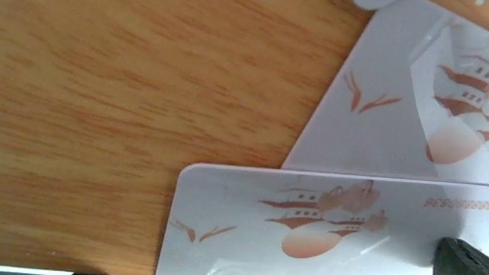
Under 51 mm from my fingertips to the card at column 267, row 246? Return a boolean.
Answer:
True
